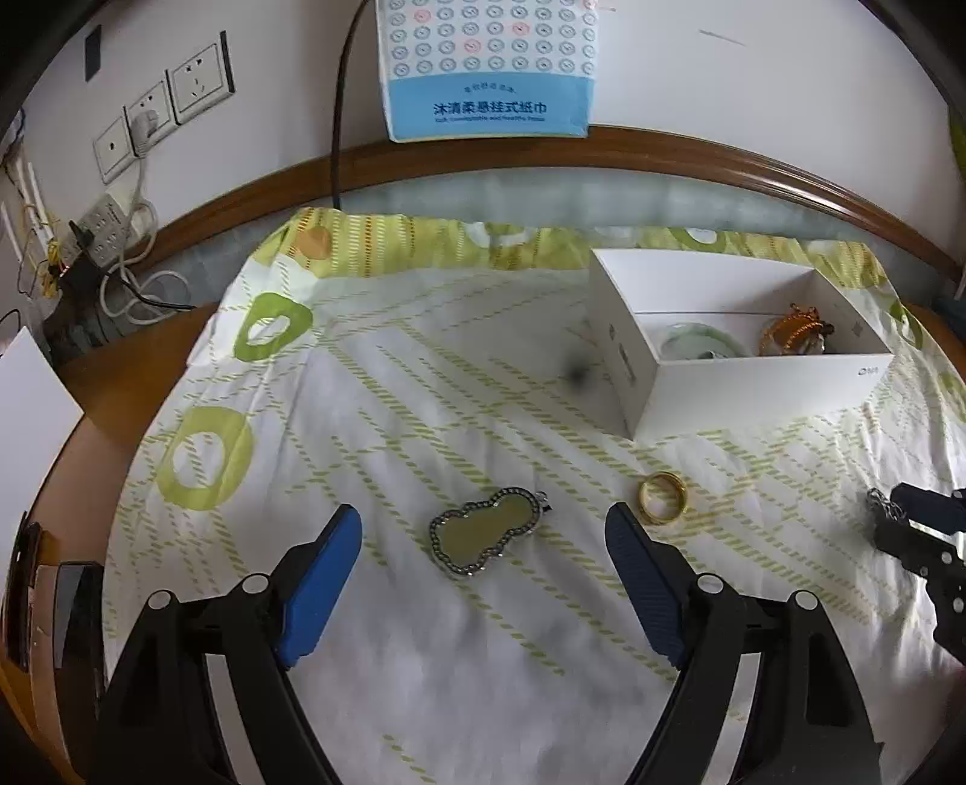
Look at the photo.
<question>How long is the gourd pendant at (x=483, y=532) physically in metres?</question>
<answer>Around 0.049 metres long.</answer>
